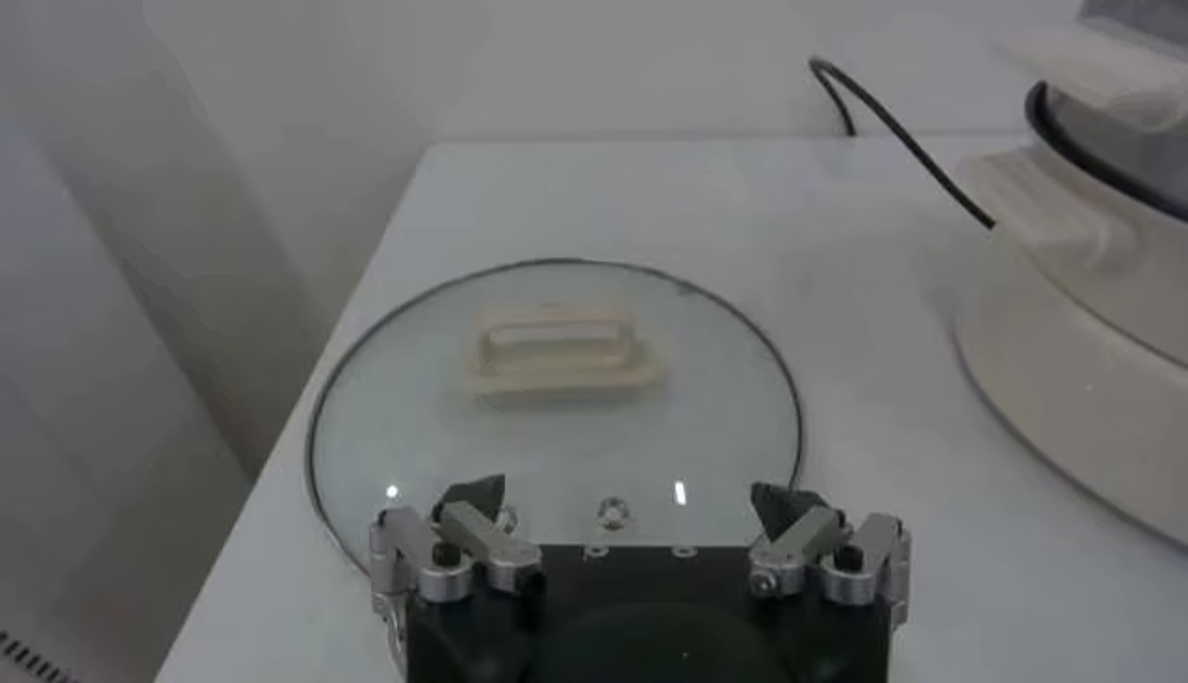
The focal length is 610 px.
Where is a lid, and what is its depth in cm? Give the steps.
Location: (633, 453)
Edge pixels: (313, 421), (795, 393)
Apparent size = sqrt((795 - 313)^2 + (421 - 393)^2) = 483 px
Real size ≈ 27.8 cm
Depth = focal length * real size / apparent size = 610 * 27.8 / 483 = 35.1 cm
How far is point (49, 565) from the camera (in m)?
0.495
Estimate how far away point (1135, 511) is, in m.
0.286
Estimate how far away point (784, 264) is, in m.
0.465
